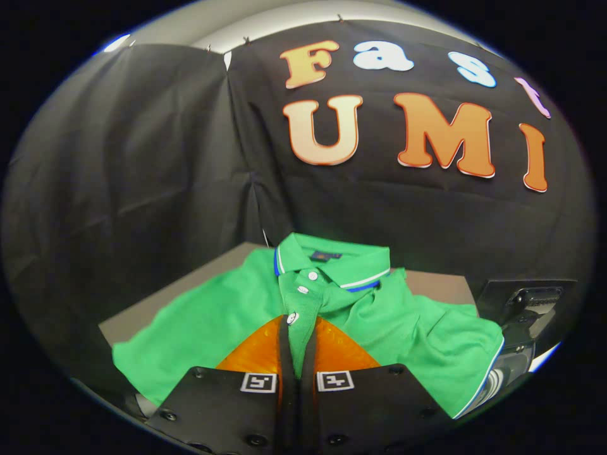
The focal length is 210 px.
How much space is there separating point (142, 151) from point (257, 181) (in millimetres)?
582

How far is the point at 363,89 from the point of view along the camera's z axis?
0.605 m

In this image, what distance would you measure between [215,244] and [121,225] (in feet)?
1.488

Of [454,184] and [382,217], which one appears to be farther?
[382,217]

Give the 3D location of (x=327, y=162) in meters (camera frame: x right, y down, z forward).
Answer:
(0.098, -0.306, 0.810)

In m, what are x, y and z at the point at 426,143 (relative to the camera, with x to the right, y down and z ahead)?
(0.436, -0.345, 0.583)

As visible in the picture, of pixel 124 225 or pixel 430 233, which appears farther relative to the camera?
pixel 430 233

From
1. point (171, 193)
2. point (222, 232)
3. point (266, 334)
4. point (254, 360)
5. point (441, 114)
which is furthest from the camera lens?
point (222, 232)

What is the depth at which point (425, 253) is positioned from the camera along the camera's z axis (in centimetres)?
73.0

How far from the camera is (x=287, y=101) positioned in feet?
2.530

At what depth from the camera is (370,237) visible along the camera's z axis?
841mm

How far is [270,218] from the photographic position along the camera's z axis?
103.7 centimetres

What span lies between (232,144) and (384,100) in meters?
0.698

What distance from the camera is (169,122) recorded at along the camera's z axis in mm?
581

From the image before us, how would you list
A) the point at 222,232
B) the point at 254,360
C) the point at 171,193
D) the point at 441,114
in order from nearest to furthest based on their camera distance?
the point at 254,360 < the point at 441,114 < the point at 171,193 < the point at 222,232

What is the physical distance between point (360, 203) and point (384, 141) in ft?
0.986

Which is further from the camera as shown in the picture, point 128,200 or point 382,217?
point 382,217

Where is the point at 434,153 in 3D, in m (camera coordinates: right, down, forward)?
(0.464, -0.304, 0.583)

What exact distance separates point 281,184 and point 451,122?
0.820 m

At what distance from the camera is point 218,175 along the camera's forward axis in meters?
0.841

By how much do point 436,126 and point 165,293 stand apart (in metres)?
0.926

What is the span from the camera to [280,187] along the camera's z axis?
0.985 meters

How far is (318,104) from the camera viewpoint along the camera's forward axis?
2.343 ft
